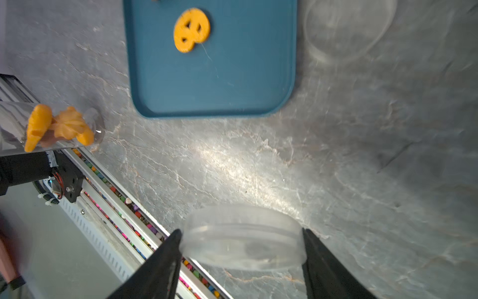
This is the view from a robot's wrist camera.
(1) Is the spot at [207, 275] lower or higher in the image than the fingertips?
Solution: In the image, the spot at [207, 275] appears lower than the fingertips.
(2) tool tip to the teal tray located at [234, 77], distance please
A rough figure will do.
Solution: 15 centimetres.
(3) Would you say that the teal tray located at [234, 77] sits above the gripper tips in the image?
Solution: Yes.
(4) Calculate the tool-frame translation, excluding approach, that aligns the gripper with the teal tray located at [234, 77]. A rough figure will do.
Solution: Left by 1 centimetre and up by 7 centimetres.
